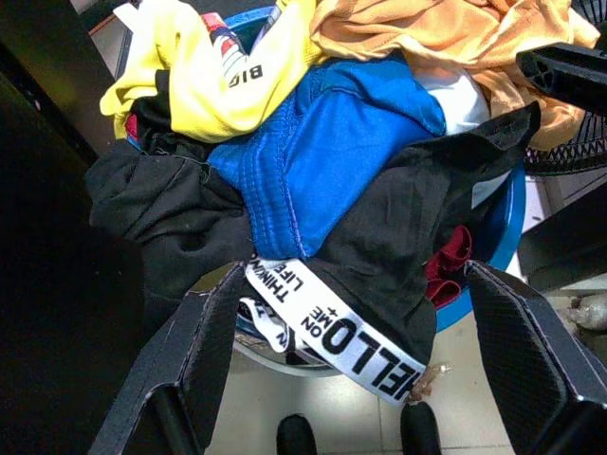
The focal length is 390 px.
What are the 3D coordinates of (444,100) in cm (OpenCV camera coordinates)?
(9.3, -8.7, 26.6)

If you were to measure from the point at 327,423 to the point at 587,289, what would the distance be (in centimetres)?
59.4

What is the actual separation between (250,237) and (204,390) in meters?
0.17

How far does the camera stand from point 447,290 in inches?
10.80

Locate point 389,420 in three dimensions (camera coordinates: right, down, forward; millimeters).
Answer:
(151, 362, 726)

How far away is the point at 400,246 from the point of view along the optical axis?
23.1 centimetres

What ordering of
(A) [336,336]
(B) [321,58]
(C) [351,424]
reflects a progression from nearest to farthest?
1. (A) [336,336]
2. (B) [321,58]
3. (C) [351,424]

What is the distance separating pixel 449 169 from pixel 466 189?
0.02 metres

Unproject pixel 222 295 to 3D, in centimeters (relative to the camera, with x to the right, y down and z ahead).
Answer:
(-2.1, 1.6, 9.2)

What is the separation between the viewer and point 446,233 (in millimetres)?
270

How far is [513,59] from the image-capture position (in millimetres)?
258

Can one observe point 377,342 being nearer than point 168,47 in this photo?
Yes

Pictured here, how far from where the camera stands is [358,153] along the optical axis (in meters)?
0.24

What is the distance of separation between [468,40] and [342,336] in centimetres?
21.6

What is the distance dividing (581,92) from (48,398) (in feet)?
1.29

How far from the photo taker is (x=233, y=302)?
10.4 cm

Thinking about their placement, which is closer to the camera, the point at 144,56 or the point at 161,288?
the point at 161,288

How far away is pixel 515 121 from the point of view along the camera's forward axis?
9.21 inches

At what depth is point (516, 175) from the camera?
0.995 feet

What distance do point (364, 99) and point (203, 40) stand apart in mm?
120

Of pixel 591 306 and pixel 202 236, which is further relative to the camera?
pixel 591 306

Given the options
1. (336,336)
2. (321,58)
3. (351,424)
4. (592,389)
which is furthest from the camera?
(351,424)

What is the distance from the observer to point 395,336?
9.11 inches
